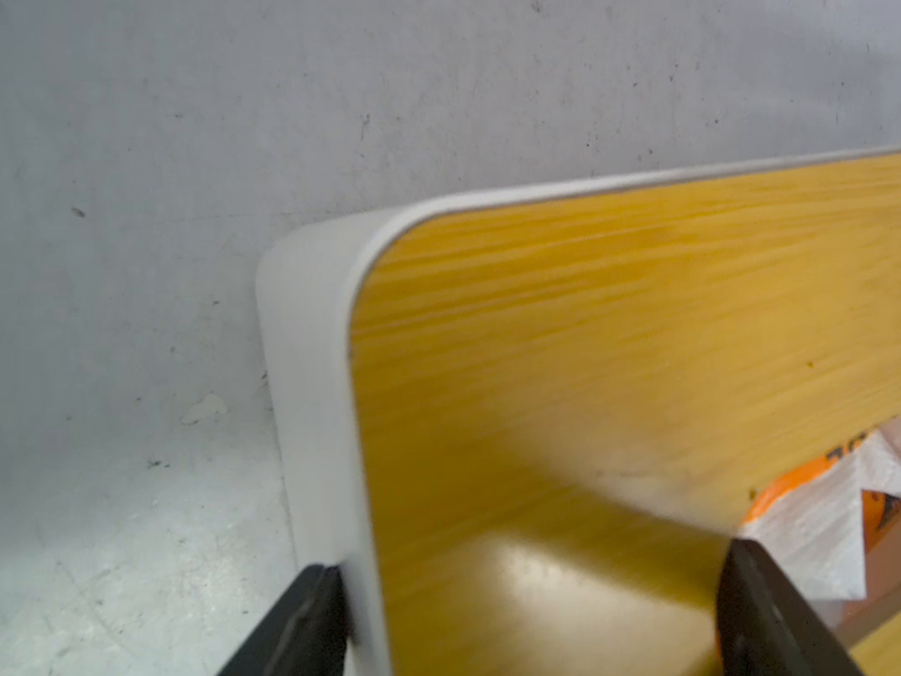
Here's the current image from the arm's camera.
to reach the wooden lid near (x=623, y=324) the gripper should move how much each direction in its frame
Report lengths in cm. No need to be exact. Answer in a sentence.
Relative to the jaws and in their own frame, the wooden lid near (x=623, y=324) is 2 cm to the right, 5 cm up and 0 cm forward.
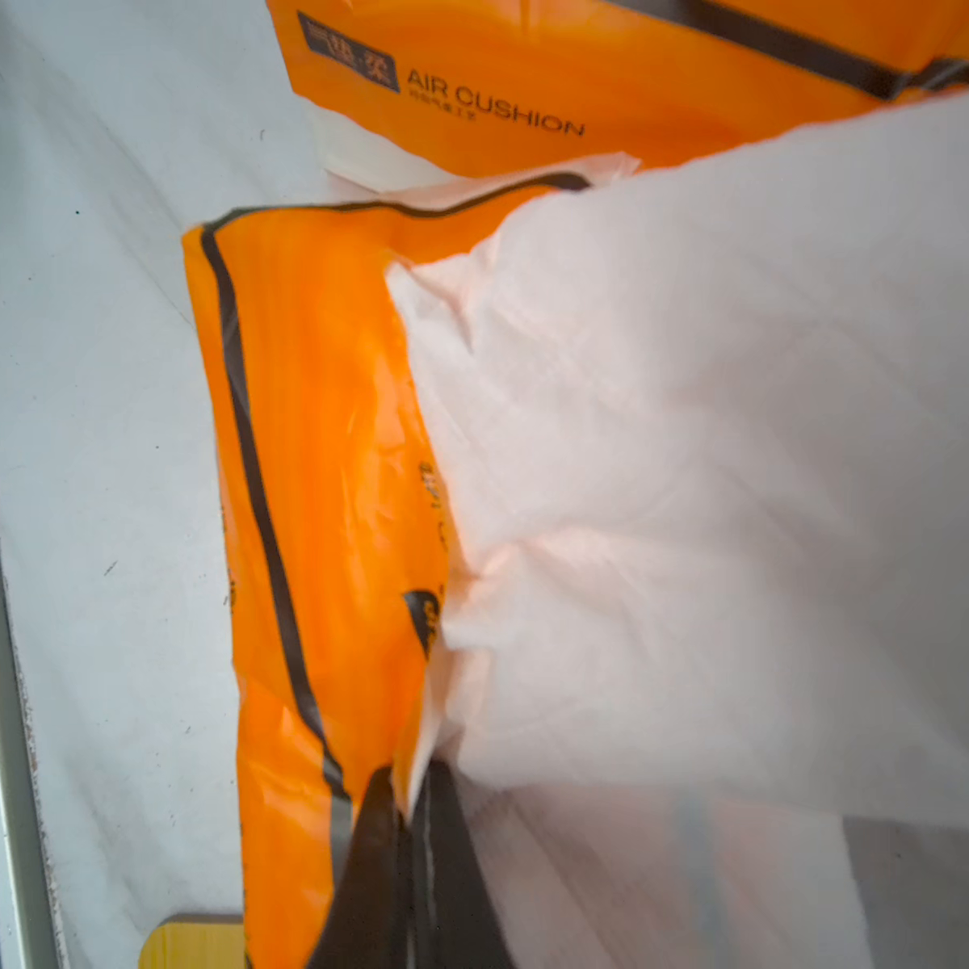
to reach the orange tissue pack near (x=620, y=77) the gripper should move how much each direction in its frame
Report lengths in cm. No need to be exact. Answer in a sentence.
Relative to the jaws and in their own frame, the orange tissue pack near (x=620, y=77) is 4 cm to the right, 11 cm up and 6 cm forward.
